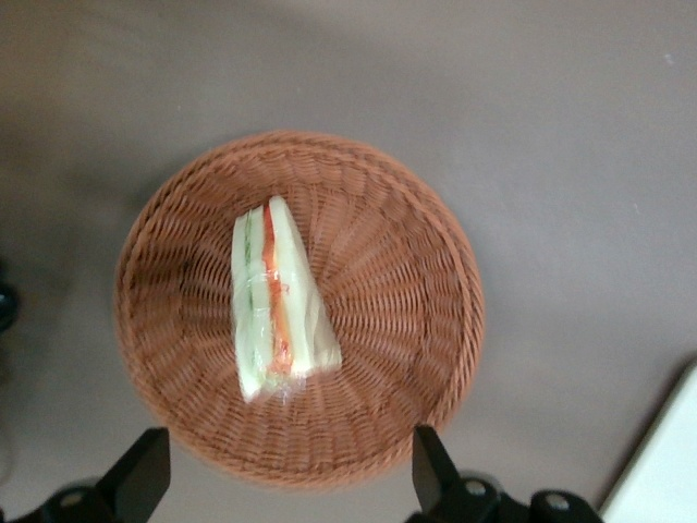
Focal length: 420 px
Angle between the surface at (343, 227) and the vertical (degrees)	87 deg
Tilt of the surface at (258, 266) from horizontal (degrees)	34 deg
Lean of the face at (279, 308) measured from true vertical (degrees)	62 deg
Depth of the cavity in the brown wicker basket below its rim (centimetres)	4.2 cm
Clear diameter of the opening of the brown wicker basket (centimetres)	27.3 cm
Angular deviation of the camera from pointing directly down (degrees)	9 deg
